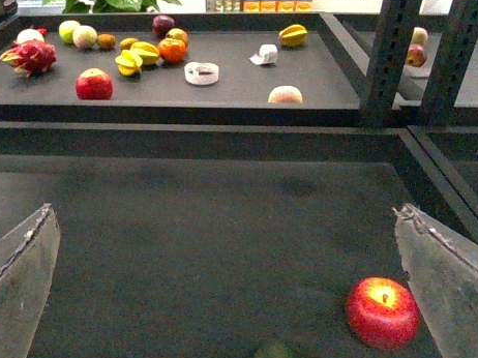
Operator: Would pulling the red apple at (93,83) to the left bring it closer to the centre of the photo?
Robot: no
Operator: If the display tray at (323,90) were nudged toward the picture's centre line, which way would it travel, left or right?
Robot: left
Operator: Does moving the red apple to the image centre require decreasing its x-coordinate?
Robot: no
